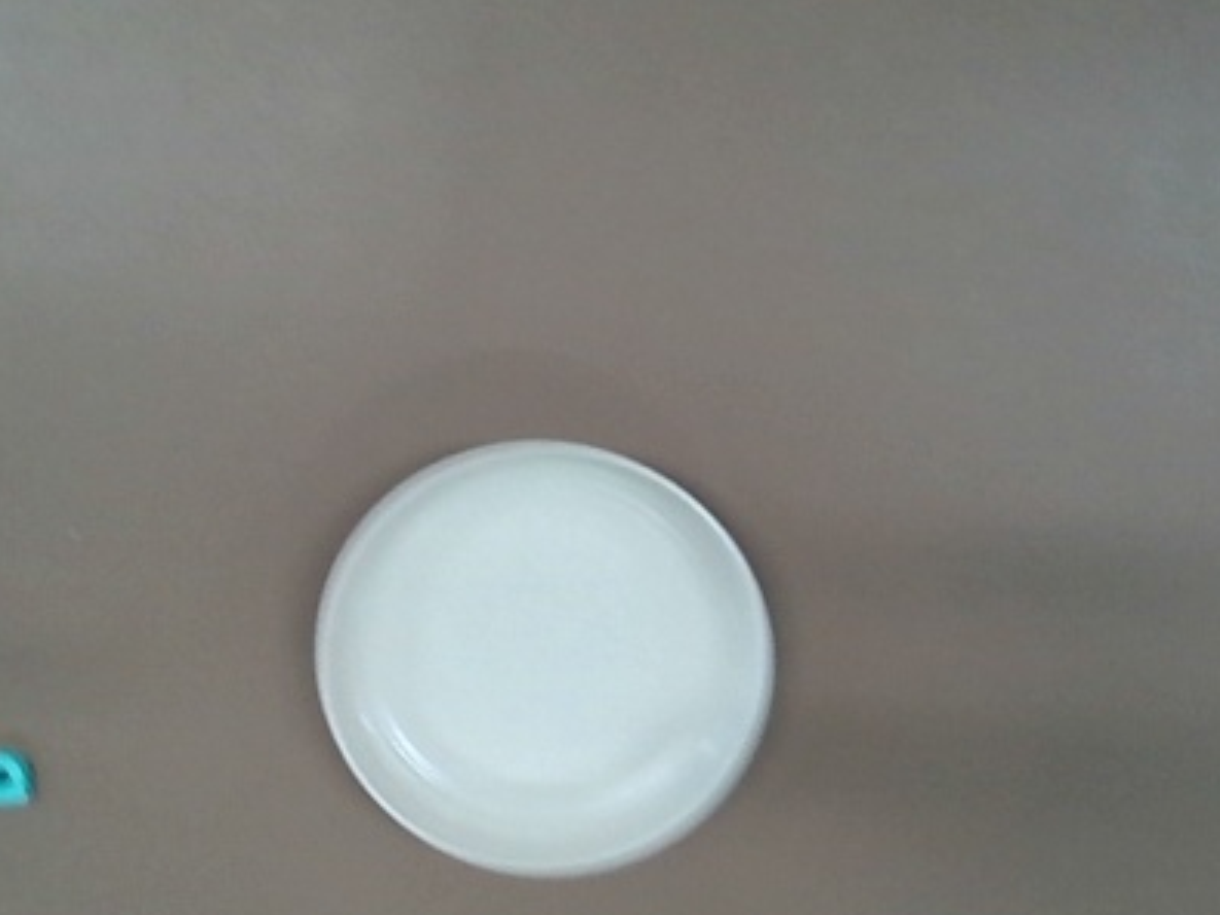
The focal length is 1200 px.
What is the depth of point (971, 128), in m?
0.488
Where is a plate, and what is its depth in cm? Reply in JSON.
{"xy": [548, 666], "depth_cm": 54.7}
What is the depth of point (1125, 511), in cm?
52.1
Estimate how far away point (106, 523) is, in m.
0.546
